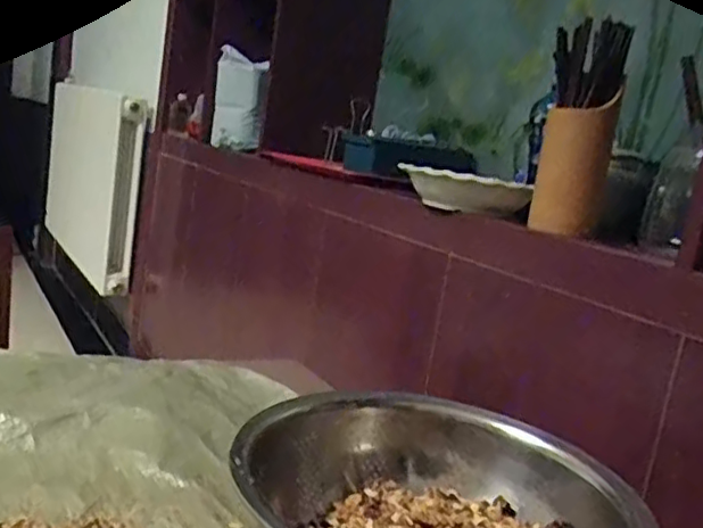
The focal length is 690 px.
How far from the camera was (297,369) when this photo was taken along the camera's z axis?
3.391ft

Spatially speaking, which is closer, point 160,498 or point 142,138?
point 160,498

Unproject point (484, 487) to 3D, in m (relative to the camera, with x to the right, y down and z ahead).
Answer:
(0.122, 0.205, 0.636)

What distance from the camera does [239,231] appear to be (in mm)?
1898

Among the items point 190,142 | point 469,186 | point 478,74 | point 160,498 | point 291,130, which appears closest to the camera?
point 160,498

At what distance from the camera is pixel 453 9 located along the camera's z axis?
4.980ft

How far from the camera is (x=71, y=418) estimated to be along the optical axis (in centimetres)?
69.7

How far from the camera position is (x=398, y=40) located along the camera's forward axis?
1.797m

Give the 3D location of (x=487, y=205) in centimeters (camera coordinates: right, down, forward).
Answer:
(19.6, -8.4, 99.9)

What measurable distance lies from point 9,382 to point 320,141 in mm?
1063

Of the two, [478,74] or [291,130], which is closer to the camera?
[478,74]

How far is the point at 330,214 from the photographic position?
1.377 m

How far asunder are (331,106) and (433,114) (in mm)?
244

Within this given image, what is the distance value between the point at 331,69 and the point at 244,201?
0.438 m

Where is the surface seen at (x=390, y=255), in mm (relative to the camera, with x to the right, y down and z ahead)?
(67, -15, 1192)

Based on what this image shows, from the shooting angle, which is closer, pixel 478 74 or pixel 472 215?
pixel 472 215

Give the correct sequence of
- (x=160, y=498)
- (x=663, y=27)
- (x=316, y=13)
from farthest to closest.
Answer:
1. (x=316, y=13)
2. (x=663, y=27)
3. (x=160, y=498)

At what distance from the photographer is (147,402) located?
75.1 cm

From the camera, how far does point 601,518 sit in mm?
561

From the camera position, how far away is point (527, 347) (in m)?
0.991

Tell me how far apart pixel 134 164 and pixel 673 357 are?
86.10 inches

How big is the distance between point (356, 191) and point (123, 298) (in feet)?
5.384

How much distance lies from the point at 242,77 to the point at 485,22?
0.769 meters
